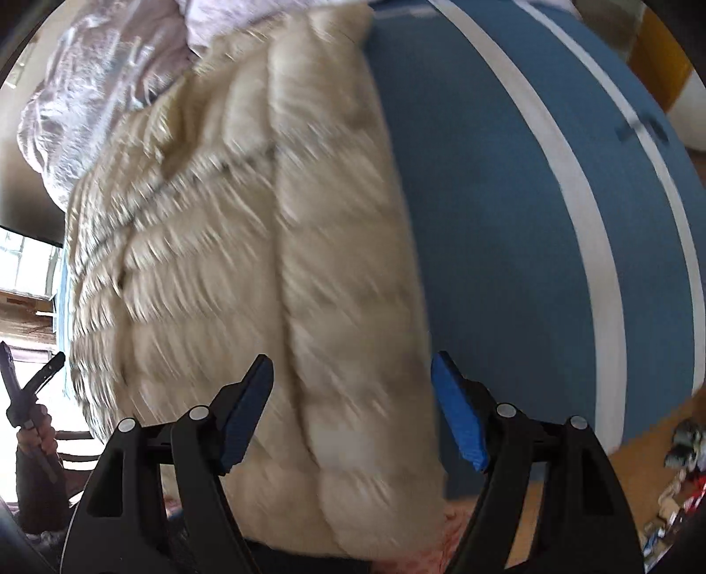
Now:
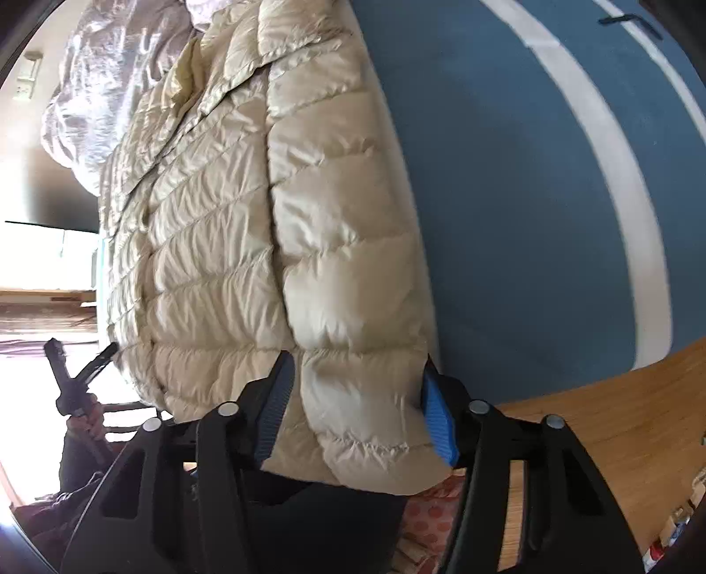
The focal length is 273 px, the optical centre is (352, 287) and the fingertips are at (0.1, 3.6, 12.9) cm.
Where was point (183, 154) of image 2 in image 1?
[168, 222]
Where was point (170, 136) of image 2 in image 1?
[152, 193]
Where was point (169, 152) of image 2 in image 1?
[150, 210]
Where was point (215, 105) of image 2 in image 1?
[211, 176]
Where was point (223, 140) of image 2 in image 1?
[220, 227]
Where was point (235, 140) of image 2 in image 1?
[236, 233]
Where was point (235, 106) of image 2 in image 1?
[235, 185]
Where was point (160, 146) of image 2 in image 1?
[141, 201]
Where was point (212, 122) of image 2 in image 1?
[205, 194]
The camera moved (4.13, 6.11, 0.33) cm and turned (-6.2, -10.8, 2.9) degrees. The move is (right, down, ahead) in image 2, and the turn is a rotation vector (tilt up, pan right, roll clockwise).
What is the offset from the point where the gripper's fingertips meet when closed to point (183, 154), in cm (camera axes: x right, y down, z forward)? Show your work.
Match in image 1: (168, 222)
Lens distortion: too large to triangulate
Depth ≈ 17.6 cm
Right of the camera ≈ -14.2 cm
Down from the camera ≈ -11.2 cm
From the fingertips = (right, down, depth) - fingertips = (-14.2, -11.2, 17.6) - (0.1, 3.6, 12.9) = (-14.3, -14.8, 4.7) cm
Between the fingers? no
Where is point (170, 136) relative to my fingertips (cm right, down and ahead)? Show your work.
Match in image 1: (152, 193)
Lens distortion: too large to triangulate
Depth ≈ 17.4 cm
Right of the camera ≈ -16.3 cm
Down from the camera ≈ -13.5 cm
From the fingertips = (right, down, depth) - fingertips = (-16.3, -13.5, 17.4) - (0.1, 3.6, 12.9) = (-16.4, -17.1, 4.5) cm
Between the fingers? no
